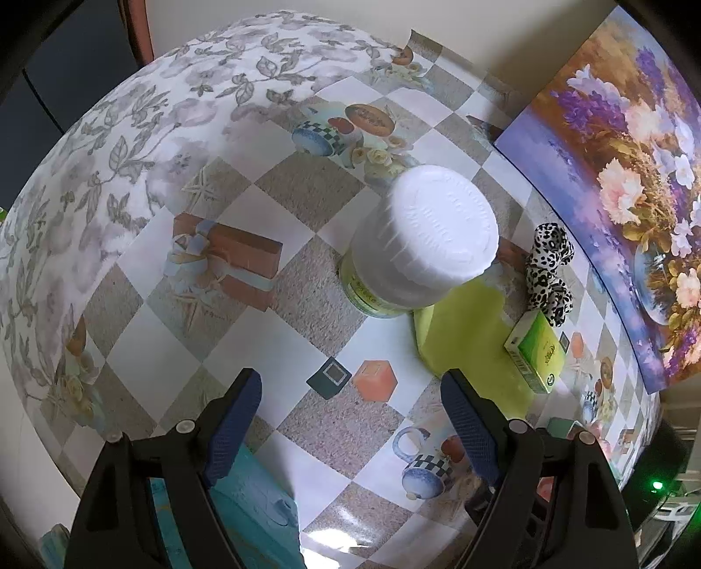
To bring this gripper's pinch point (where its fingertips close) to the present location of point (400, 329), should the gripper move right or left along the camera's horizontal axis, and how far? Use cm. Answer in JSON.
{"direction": "right", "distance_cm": 3.7}

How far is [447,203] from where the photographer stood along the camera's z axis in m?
0.094

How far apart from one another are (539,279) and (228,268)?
0.824 feet

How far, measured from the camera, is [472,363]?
192 mm

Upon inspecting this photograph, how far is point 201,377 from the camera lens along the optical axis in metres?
0.158

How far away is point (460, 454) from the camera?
7.07 inches

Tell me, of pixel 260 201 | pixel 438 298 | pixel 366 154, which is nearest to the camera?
pixel 438 298

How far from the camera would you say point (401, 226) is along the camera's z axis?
89mm

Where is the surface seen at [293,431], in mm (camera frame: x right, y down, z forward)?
(-38, 88, 163)

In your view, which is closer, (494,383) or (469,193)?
(469,193)

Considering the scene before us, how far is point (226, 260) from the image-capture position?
175mm

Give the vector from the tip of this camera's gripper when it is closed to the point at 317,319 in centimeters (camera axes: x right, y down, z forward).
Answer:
(-2.1, -2.2, 5.0)

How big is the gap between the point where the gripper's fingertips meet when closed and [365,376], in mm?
52

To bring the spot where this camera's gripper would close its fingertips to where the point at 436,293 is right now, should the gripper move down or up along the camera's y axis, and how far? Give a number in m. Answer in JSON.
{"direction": "up", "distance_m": 0.038}

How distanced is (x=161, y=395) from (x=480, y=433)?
0.194 meters

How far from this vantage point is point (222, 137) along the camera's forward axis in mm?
192

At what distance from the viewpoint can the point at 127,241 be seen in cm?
16.1

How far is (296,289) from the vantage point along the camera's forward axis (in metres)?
0.181

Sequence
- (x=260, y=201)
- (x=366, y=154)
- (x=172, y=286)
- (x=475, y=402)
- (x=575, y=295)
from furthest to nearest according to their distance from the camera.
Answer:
(x=575, y=295) > (x=366, y=154) > (x=260, y=201) > (x=172, y=286) > (x=475, y=402)

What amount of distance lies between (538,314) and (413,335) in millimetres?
117

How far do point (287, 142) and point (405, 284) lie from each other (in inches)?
7.03

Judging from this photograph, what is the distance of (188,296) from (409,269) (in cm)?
15.2

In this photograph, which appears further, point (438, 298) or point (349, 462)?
point (349, 462)

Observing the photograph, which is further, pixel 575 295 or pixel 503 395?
pixel 575 295

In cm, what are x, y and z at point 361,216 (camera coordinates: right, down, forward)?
(0.9, -6.5, 20.0)

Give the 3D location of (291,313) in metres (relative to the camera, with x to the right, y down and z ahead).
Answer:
(-0.039, 0.009, 0.177)

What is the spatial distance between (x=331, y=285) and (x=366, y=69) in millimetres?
288
